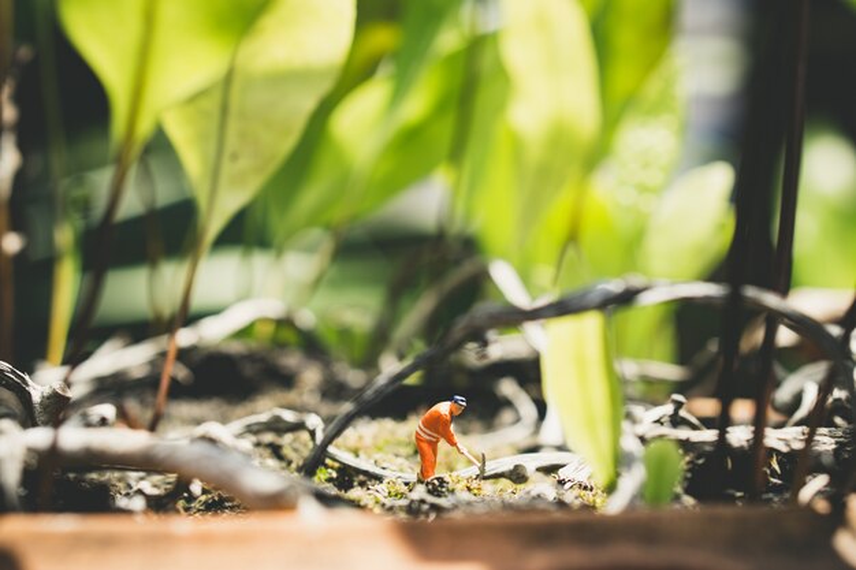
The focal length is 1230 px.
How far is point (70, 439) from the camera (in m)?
0.22
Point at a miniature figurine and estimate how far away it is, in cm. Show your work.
Location: (438, 431)
Endpoints: (424, 480), (456, 395)
Span in pixels = √((456 - 424)² + (480 - 395)²) = 91 px
Physical span ≈ 1.8 cm
Depth = focal length · physical span / span in pixels = 1230 · 1.8 / 91 = 24.3 cm
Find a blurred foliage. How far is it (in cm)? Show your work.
Location: (662, 472)
Endpoints: (657, 506), (666, 439)
Span in pixels = √((666 - 657)² + (506 - 439)²) = 68 px
Physical span ≈ 1.4 cm
Depth = focal length · physical span / span in pixels = 1230 · 1.4 / 68 = 25.3 cm
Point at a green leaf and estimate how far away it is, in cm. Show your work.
Location: (584, 390)
Endpoints: (569, 316), (606, 487)
Span in pixels = √((606 - 569)² + (487 - 316)²) = 175 px
Physical span ≈ 3.7 cm
Depth = focal length · physical span / span in pixels = 1230 · 3.7 / 175 = 26.0 cm
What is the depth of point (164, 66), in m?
0.30
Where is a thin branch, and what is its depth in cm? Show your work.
Location: (198, 242)
Endpoints: (152, 431), (239, 43)
Span in pixels = √((239 - 152)² + (431 - 43)²) = 398 px
Physical span ≈ 10.1 cm
Depth = focal length · physical span / span in pixels = 1230 · 10.1 / 398 = 31.2 cm
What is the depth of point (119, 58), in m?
0.30
